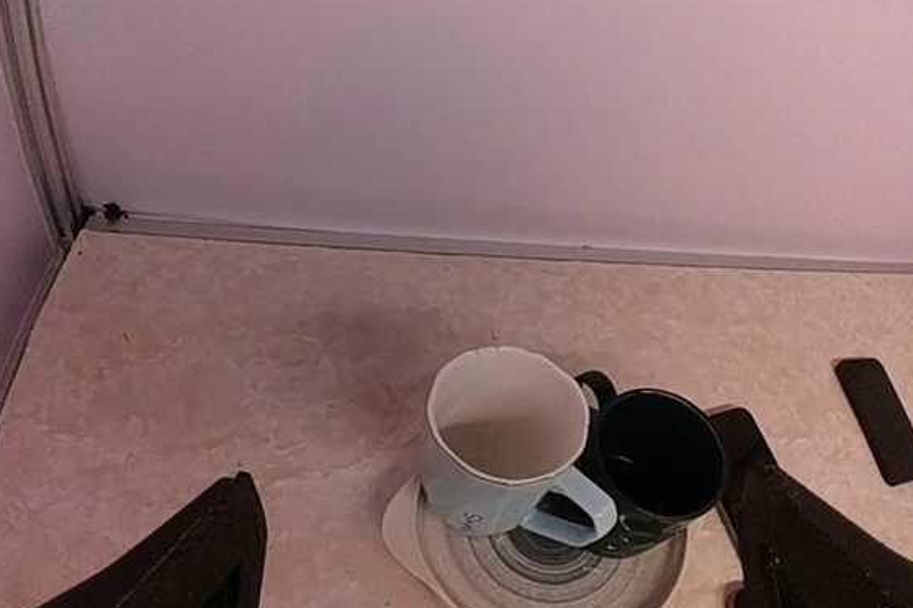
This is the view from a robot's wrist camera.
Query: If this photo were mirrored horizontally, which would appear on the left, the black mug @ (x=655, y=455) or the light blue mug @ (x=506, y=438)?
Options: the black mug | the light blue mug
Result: the black mug
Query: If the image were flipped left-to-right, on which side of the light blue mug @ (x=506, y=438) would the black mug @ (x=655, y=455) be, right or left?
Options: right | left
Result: left
